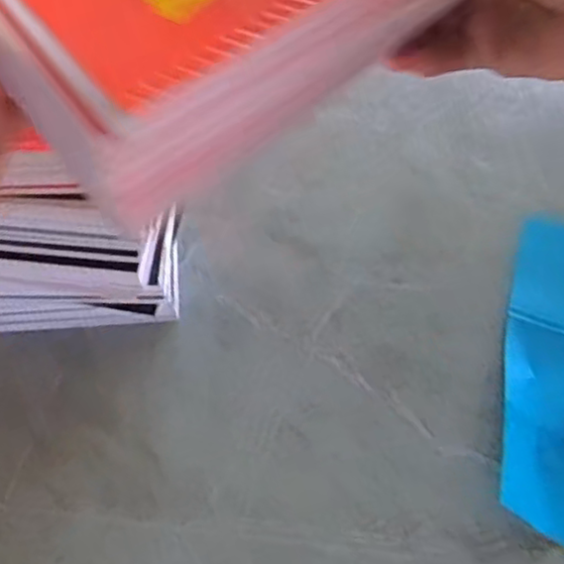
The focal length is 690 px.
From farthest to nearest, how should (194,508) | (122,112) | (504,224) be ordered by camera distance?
(504,224) → (194,508) → (122,112)

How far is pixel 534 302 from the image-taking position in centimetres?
65.0

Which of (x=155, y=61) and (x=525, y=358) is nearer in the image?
(x=155, y=61)

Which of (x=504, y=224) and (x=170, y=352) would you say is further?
(x=504, y=224)

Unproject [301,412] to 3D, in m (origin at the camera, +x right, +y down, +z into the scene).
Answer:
(0.014, 0.107, 0.600)

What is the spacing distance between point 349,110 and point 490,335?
0.274 m

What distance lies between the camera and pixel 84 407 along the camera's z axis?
1.943 feet

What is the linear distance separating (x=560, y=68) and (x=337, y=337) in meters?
0.383

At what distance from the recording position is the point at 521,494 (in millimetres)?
575

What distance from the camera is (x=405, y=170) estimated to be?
0.709 meters

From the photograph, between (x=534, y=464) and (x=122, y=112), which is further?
(x=534, y=464)

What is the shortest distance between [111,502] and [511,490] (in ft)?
1.021

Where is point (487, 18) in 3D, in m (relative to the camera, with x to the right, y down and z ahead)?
(0.090, -0.117, 0.304)

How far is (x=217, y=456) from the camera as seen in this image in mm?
582

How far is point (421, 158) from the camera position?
28.30 inches

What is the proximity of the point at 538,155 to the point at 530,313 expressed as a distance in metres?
0.182

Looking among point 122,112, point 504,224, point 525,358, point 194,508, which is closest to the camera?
point 122,112

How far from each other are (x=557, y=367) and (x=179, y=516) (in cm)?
33.5

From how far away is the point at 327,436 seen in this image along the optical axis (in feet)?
1.941

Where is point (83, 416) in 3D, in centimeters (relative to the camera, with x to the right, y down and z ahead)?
(-17.1, 11.4, 59.0)

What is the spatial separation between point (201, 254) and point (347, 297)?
144 mm

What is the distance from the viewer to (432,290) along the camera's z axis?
0.655 meters

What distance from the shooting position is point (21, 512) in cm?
55.3
